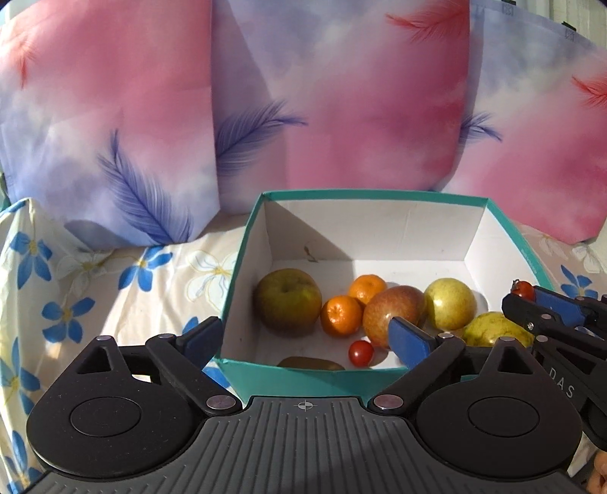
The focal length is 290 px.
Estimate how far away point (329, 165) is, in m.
0.435
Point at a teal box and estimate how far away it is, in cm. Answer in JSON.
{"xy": [405, 237], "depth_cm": 34.6}
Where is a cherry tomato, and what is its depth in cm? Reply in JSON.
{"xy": [361, 350], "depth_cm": 25.8}
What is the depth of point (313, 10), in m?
0.273
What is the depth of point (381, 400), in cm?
6.1
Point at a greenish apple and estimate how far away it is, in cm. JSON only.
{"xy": [287, 297], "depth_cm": 26.5}
